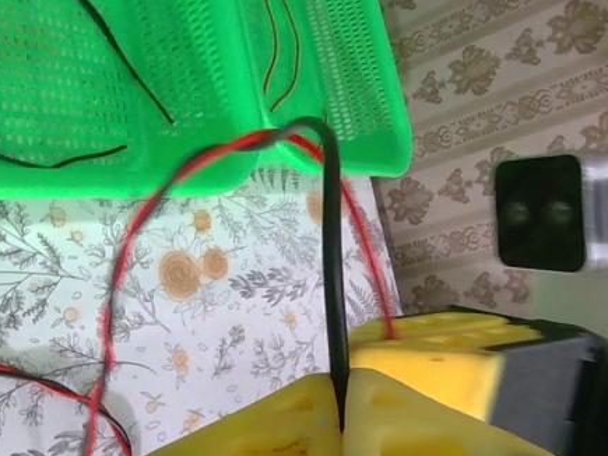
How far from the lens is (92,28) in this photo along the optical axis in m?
0.432

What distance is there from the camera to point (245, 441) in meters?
0.073

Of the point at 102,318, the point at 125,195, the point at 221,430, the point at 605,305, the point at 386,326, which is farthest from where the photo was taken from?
the point at 102,318

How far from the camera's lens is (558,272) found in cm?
18.3

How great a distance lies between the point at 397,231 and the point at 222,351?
1.262 feet

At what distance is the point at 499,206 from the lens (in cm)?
20.1

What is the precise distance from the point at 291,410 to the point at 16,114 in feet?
1.190

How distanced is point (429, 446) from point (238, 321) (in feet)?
1.392

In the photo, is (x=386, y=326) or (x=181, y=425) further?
(x=181, y=425)

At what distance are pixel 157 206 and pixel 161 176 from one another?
4.58 inches

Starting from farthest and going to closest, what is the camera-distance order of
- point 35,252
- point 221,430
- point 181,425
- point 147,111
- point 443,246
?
1. point 443,246
2. point 147,111
3. point 181,425
4. point 35,252
5. point 221,430

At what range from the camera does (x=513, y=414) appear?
5.37 inches

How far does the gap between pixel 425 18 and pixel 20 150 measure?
1.850 feet

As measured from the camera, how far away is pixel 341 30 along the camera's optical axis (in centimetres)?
65.9

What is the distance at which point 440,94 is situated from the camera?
726 mm

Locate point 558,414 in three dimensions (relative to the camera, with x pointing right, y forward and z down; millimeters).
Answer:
(69, 146, 51)

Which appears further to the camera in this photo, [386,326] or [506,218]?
[506,218]

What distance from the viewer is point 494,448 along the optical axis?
0.218 ft

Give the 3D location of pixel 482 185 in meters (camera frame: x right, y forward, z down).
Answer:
(0.234, 0.699, -0.056)

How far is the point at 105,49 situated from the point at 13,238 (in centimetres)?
17.2

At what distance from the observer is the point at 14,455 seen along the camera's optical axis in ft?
1.077

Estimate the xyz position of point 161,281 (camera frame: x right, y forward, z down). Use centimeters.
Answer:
(-11.1, 43.5, 4.2)

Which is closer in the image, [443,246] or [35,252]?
[35,252]
